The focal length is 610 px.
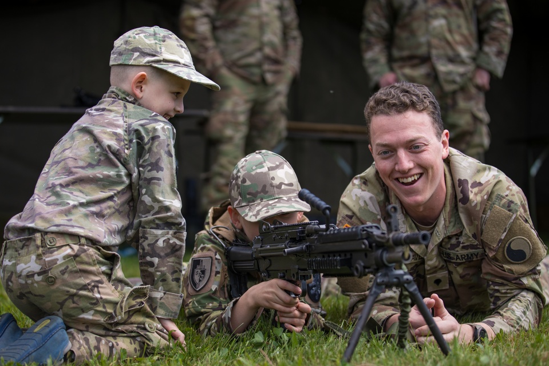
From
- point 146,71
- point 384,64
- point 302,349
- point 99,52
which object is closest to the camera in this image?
point 302,349

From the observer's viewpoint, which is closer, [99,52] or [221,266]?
[221,266]

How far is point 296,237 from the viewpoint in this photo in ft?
7.99

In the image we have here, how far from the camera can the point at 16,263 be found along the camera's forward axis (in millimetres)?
2473

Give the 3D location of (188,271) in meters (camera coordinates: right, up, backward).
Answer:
(-0.44, -0.45, -3.12)

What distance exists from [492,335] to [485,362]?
65 cm

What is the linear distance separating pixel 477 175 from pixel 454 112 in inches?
107

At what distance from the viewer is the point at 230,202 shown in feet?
10.5

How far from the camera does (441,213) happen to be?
3.04 meters

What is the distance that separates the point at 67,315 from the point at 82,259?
0.25m

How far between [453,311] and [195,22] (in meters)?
3.77

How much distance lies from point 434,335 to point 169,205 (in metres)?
1.23

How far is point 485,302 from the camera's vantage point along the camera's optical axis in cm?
328

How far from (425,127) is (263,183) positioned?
82 cm

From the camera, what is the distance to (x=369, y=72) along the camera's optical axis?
19.0ft

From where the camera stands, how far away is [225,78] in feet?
19.8

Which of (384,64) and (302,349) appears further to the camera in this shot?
(384,64)

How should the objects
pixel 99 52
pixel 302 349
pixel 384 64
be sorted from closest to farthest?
pixel 302 349
pixel 384 64
pixel 99 52

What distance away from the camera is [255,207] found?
296 centimetres

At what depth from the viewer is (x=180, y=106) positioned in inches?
115

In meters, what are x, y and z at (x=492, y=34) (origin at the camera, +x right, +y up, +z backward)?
(2.03, 1.39, -5.69)

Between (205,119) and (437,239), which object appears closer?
(437,239)

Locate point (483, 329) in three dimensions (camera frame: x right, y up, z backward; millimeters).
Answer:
(889, -625, -2600)
